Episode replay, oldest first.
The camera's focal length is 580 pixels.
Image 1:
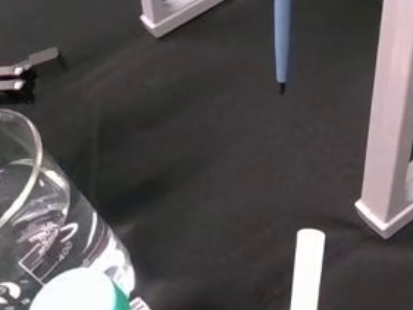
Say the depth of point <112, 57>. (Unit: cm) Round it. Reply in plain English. Estimated at 51 cm.
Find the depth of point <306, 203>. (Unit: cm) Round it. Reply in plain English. 35 cm or so.
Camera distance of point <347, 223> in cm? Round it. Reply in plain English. Close to 33 cm.
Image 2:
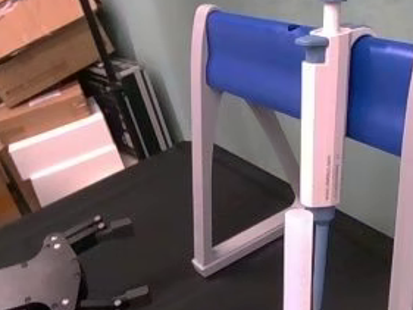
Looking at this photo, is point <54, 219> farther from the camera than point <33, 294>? Yes
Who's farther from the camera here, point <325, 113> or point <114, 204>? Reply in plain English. Point <114, 204>, it's more distant.
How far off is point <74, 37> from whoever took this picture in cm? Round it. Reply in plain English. That's 184 cm.
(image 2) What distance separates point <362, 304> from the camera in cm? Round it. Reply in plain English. Point <362, 304> sits about 53 cm away.
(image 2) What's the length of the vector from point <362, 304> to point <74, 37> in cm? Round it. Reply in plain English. Somewhere around 151 cm.
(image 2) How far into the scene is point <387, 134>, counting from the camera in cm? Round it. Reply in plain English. 36 cm or so.
